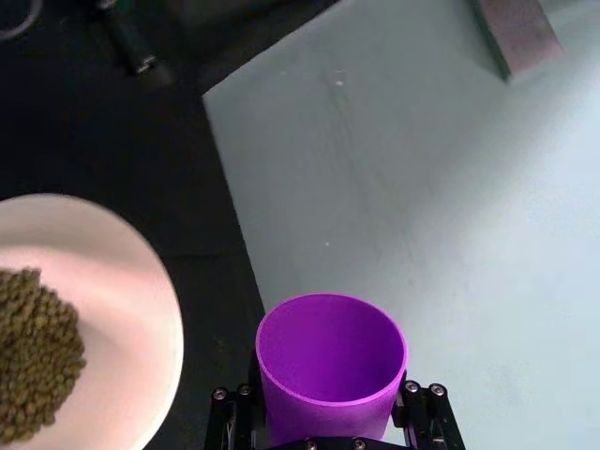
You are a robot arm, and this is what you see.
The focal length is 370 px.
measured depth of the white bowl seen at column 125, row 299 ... 9.4 inches
